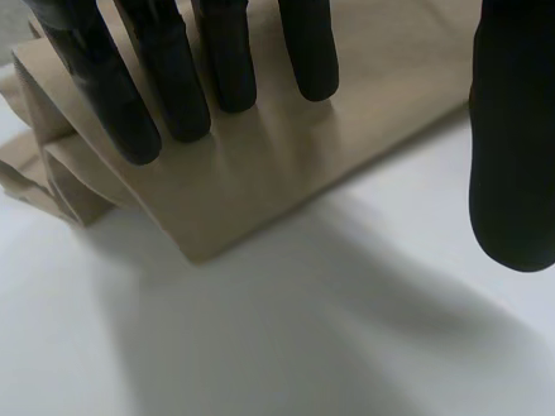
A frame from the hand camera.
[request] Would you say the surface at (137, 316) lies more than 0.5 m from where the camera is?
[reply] no
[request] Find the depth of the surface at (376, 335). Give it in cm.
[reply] It's 27.3 cm away.
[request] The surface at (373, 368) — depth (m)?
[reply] The camera is 0.260 m from the surface at (373, 368).
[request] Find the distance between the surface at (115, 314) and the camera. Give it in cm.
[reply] Its depth is about 32.3 cm.
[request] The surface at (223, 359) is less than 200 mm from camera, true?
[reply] no
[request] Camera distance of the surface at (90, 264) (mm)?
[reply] I'd say 360 mm.
